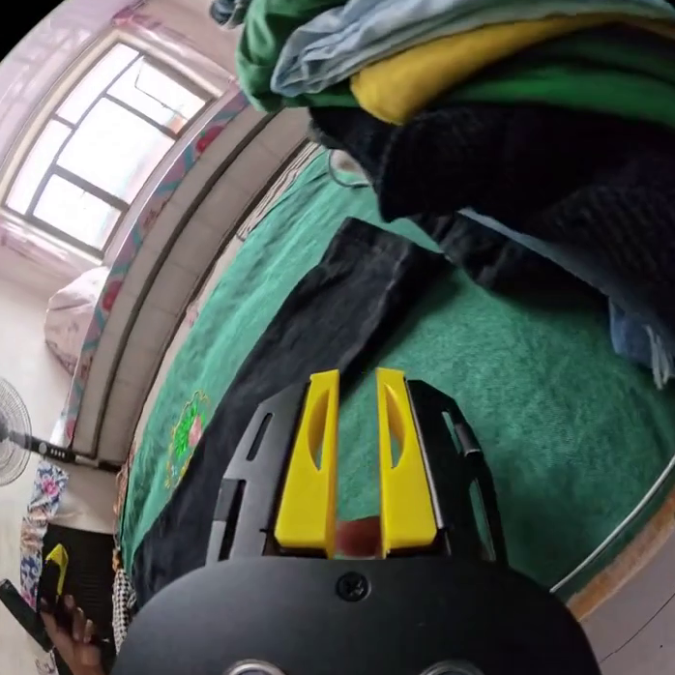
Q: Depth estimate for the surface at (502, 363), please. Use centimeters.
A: 21.6 centimeters
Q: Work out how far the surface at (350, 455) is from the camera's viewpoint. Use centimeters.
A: 27.9 centimeters
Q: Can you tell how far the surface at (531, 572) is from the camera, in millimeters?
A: 116 millimeters
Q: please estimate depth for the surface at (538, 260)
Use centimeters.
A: 19.4 centimeters
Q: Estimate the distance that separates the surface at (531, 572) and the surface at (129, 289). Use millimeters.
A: 2054 millimeters
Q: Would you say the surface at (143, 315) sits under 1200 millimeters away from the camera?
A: no
